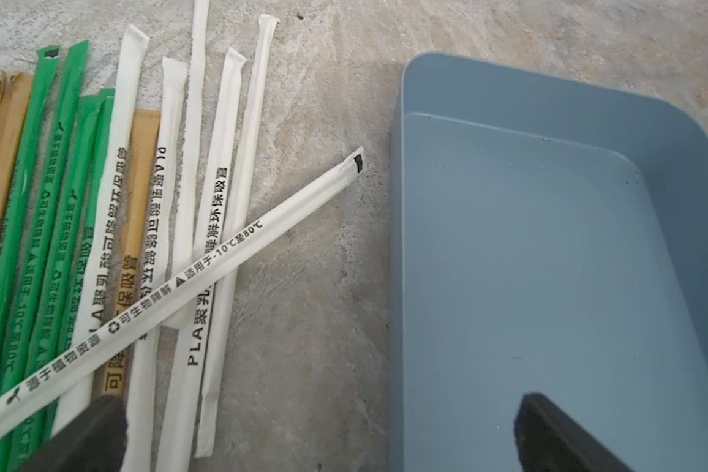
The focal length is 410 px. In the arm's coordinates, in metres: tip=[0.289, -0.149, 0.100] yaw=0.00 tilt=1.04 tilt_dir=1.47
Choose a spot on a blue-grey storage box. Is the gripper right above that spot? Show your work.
Blue-grey storage box: at (583, 281)
Spot straight below the gripper: (290, 427)
Error right in the picture ≈ 0.148 m
Error up in the picture ≈ 0.061 m
Picture right, in the arm's axes = (cos(yaw), sin(yaw)) = (cos(0.00), sin(0.00)) = (1.000, 0.000)
Picture up, in the arm's axes = (-sin(yaw), cos(yaw)) = (0.000, 1.000)
Move = error right × picture right + error up × picture up = 0.148 × (1.000, 0.000) + 0.061 × (0.000, 1.000) = (0.148, 0.061) m
Target = tip + move = (0.289, -0.149) + (0.148, 0.061) = (0.437, -0.088) m
Length of the move = √(0.148² + 0.061²) = 0.160 m
Lined up (within 0.02 m)? 0.160 ≥ 0.02, so no
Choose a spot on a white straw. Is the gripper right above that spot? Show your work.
White straw: at (248, 135)
Spot straight below the gripper: (290, 427)
Error right in the picture ≈ -0.028 m
Error up in the picture ≈ 0.129 m
Picture right, in the arm's axes = (cos(yaw), sin(yaw)) = (cos(0.00), sin(0.00)) = (1.000, 0.000)
Picture up, in the arm's axes = (-sin(yaw), cos(yaw)) = (0.000, 1.000)
Move = error right × picture right + error up × picture up = -0.028 × (1.000, 0.000) + 0.129 × (0.000, 1.000) = (-0.028, 0.129) m
Target = tip + move = (0.289, -0.149) + (-0.028, 0.129) = (0.261, -0.020) m
Length of the move = √((-0.028)² + 0.129²) = 0.132 m
Lined up (within 0.02 m)? 0.132 ≥ 0.02, so no
